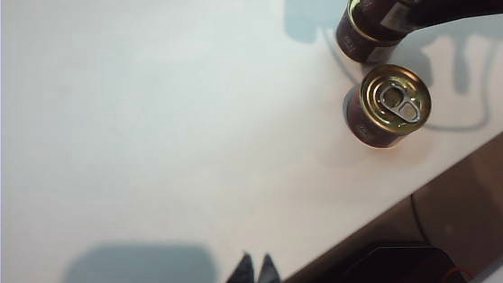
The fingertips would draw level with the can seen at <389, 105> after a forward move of 0.191 metres.
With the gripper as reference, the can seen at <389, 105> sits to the right.
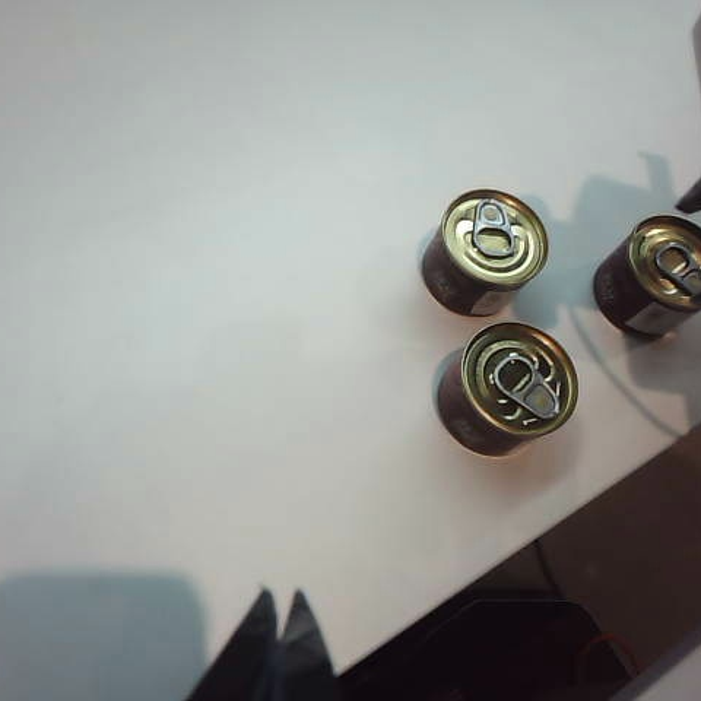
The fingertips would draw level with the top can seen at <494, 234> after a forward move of 0.245 metres.
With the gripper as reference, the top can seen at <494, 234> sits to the right.
